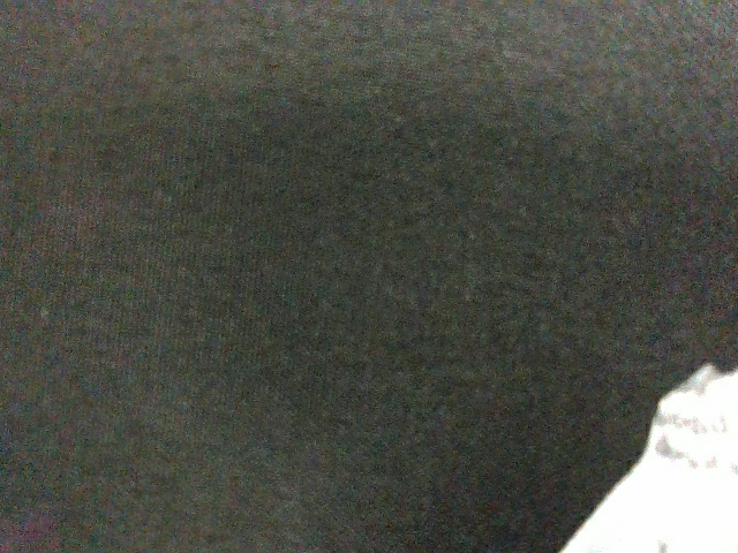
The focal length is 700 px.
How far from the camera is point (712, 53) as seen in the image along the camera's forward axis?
75mm

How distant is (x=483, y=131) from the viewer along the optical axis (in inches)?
2.98

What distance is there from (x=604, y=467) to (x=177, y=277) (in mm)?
50

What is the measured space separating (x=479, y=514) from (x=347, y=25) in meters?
0.05

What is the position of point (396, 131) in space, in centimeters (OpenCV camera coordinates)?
(0.3, -1.6, 7.6)

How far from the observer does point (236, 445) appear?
76 millimetres

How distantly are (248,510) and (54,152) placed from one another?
0.04 metres

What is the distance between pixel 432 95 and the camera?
0.08 meters

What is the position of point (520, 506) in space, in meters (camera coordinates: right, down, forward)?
(0.016, 0.025, 0.076)

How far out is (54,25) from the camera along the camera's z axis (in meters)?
0.08

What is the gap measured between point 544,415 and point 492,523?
0.042 feet

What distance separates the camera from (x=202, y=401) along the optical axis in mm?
76

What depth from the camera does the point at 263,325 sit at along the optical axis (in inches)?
3.00

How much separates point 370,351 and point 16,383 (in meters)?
0.04

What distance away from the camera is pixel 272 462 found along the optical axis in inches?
3.01

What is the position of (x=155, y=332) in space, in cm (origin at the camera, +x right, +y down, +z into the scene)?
(-2.3, 0.6, 7.7)

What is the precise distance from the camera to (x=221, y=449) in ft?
0.25

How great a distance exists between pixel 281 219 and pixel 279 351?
0.047 feet
